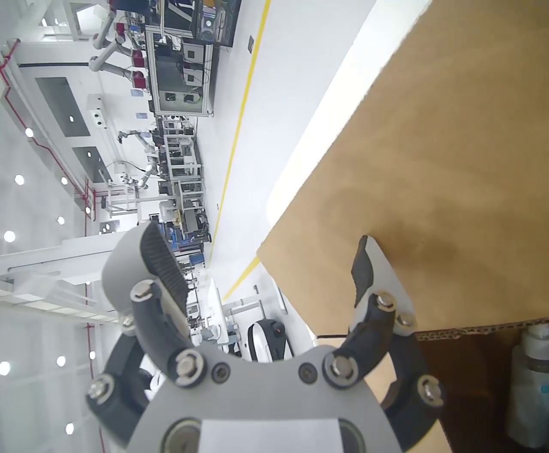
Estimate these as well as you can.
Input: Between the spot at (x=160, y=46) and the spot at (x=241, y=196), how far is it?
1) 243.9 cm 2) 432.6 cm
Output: 1) 243.9 cm
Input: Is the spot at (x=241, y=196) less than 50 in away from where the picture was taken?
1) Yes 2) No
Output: 2) No
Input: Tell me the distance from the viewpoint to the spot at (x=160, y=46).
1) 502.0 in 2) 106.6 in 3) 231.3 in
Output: 2) 106.6 in
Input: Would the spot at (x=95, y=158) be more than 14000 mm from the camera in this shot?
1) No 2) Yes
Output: 1) No
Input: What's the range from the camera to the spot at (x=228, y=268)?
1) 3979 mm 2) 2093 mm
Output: 1) 3979 mm
